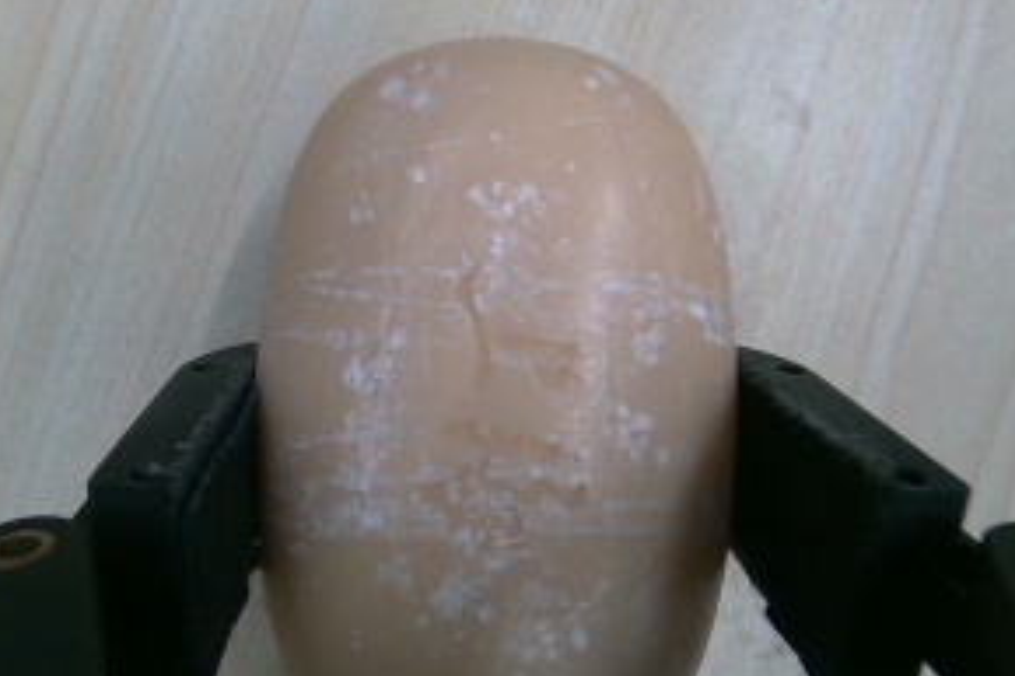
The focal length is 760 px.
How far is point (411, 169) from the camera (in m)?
0.076
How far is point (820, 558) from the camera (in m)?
0.073
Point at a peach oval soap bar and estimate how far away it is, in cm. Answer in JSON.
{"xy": [498, 345], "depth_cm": 7.2}
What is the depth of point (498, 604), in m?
0.072
